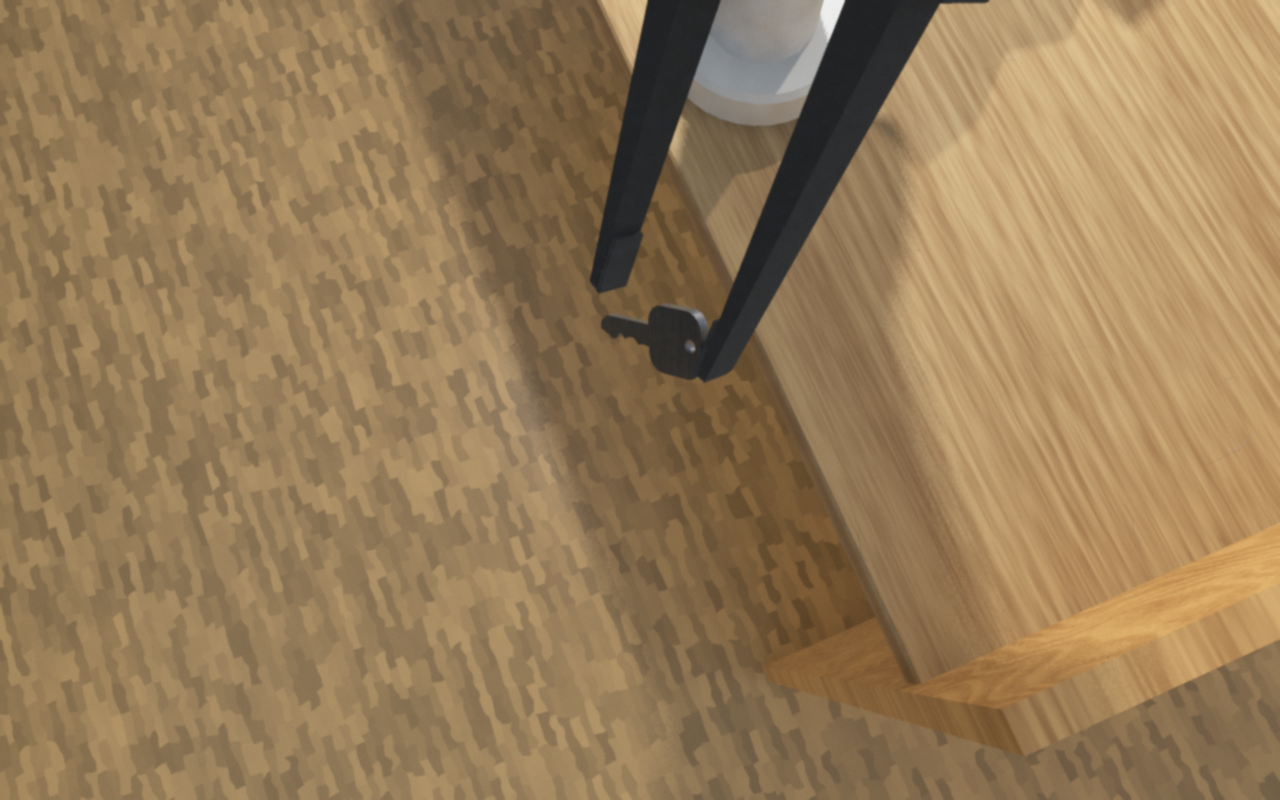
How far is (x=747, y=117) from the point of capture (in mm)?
645

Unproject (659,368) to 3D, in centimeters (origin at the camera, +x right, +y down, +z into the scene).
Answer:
(0.6, -1.0, 30.8)

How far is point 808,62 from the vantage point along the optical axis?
630 mm

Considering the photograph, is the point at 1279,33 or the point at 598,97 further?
the point at 598,97

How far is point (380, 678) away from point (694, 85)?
2.956 feet

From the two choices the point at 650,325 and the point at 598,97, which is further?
the point at 598,97

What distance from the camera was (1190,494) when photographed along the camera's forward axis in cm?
59.9

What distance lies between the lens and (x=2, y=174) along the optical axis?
1422 millimetres

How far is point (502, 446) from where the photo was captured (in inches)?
52.12

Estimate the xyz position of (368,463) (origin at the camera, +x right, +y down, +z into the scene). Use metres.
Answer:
(-0.358, 0.084, 1.319)

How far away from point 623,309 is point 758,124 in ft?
2.378

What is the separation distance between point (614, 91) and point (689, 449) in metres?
0.537

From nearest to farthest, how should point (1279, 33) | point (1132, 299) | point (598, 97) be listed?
1. point (1132, 299)
2. point (1279, 33)
3. point (598, 97)

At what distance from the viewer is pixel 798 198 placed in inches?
9.76

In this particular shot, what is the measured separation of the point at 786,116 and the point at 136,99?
1177mm

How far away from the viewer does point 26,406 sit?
1340 mm

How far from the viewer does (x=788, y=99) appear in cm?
62.8
